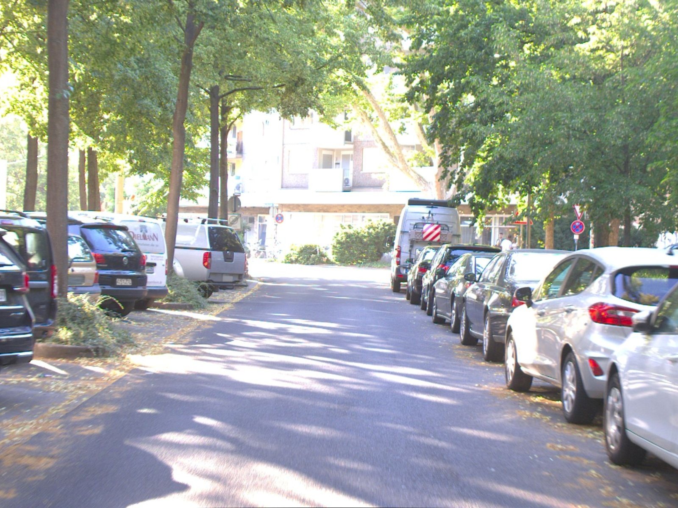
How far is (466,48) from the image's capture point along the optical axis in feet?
123

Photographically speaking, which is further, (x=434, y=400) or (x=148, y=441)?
(x=434, y=400)

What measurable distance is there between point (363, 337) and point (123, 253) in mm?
4952

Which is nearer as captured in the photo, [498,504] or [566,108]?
[498,504]

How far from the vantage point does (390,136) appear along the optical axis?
73125 millimetres

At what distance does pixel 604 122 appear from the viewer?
29305 mm

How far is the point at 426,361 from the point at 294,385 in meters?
3.35

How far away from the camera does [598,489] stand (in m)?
8.90

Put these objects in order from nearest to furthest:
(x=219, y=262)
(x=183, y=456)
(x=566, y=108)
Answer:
(x=183, y=456) < (x=566, y=108) < (x=219, y=262)

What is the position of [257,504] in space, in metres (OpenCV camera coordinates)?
(-0.45, 1.37, 7.99)

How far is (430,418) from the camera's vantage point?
1193cm

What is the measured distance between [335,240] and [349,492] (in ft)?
233

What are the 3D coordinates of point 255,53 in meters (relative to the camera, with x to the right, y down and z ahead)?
(-2.52, -6.02, 43.75)

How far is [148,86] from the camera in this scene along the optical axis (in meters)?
36.6

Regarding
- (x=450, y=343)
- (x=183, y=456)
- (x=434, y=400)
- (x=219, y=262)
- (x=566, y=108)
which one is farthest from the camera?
(x=219, y=262)

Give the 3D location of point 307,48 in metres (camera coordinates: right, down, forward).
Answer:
(-0.86, -5.65, 40.03)

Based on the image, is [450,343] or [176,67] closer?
[450,343]

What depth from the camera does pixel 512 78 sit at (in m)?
35.7

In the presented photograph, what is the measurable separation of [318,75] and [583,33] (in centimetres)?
1124

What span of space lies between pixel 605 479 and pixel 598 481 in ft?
0.19

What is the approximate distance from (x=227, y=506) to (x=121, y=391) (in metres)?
5.74

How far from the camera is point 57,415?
38.8ft

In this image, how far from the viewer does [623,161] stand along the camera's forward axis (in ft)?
96.9
